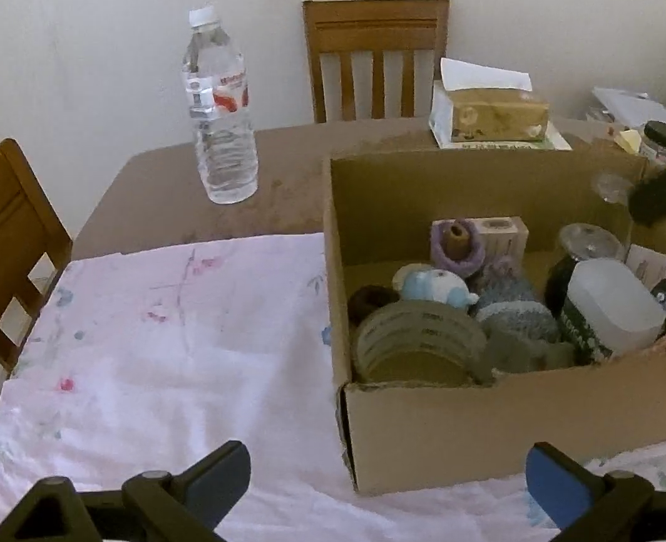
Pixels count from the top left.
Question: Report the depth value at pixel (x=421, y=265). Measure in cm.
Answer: 37.4 centimeters.

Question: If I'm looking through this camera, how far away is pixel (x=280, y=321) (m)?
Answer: 0.355 meters.

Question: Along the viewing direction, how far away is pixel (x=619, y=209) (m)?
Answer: 0.316 meters.

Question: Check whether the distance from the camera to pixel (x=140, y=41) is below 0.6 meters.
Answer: No.

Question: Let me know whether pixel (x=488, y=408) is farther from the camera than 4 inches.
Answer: Yes.

